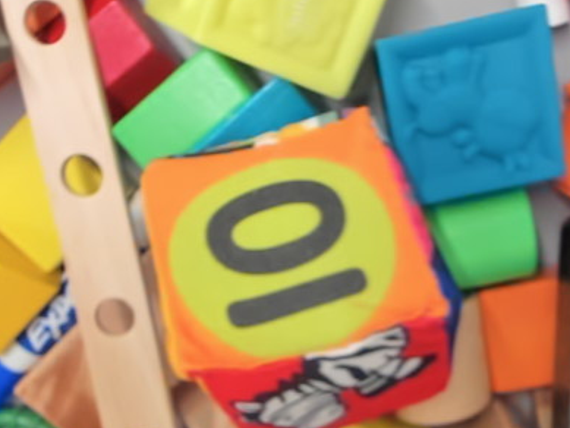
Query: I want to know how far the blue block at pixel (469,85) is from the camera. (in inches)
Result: 9.5 inches.
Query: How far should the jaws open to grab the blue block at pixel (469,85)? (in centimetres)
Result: 5.6 centimetres.
